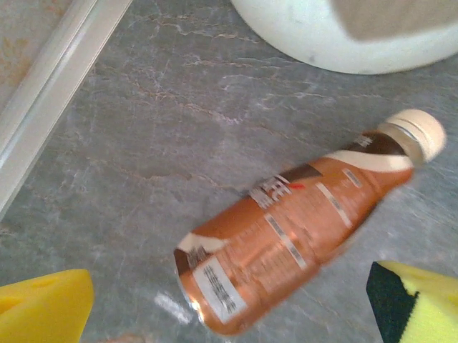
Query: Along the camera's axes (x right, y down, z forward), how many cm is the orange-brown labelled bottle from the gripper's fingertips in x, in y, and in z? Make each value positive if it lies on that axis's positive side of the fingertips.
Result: (1.1, 0.5, 3.8)
